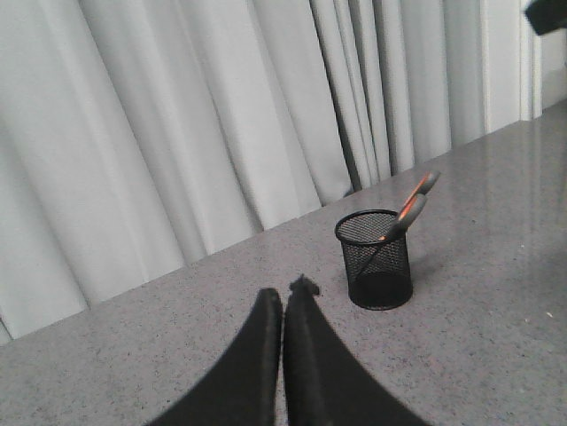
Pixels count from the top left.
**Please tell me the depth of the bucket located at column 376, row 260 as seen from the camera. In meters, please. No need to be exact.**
Maybe 0.51 meters.

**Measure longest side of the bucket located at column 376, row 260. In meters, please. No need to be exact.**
0.12 meters.

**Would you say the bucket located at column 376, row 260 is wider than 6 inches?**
no

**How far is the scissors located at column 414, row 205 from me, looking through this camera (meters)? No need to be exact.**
Somewhere near 0.49 meters.

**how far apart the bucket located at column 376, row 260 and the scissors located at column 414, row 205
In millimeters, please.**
Looks like 79 millimeters.

